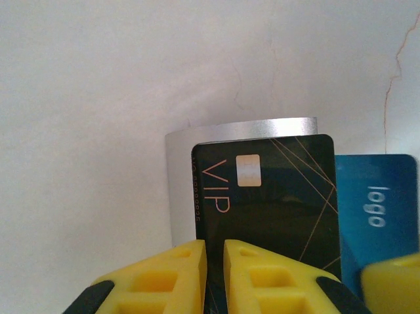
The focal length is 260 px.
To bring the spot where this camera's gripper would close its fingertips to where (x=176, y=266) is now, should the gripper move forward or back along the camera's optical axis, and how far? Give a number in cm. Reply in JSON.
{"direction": "back", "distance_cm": 2.3}

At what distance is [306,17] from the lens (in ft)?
0.45

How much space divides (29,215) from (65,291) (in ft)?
0.11

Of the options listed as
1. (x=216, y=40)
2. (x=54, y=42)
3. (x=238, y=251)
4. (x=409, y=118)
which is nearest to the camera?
(x=238, y=251)

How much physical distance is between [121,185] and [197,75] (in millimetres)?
60

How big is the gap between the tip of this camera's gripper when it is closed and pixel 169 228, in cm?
2.8

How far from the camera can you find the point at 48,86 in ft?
0.33

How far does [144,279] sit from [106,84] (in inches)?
3.05

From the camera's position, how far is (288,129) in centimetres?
8.2

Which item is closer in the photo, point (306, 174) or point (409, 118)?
point (306, 174)

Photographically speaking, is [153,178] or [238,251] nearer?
[238,251]

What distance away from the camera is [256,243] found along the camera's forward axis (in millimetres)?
87

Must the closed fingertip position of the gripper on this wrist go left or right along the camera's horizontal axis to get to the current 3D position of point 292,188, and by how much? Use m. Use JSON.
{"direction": "right", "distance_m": 0.024}

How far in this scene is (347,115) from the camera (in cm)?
14.6

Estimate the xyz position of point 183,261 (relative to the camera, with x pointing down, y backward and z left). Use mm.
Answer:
(30, -74, 8)

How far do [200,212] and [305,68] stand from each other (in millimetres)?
98

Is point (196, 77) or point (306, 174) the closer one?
point (306, 174)

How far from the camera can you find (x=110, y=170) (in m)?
0.11

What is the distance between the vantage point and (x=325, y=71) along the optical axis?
0.14m

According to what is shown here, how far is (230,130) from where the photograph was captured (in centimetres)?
8.8

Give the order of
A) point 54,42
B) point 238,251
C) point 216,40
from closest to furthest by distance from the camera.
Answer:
point 238,251 → point 54,42 → point 216,40

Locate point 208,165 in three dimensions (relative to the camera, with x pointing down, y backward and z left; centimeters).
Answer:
(0.3, -8.9, 0.1)

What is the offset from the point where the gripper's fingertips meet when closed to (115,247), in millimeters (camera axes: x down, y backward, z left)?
(3, -13, 41)

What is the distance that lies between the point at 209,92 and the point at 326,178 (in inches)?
2.61

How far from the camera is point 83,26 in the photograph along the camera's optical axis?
0.10 m

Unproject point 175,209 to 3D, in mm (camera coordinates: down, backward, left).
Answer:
(22, -108, 14)

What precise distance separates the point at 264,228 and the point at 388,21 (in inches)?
6.23
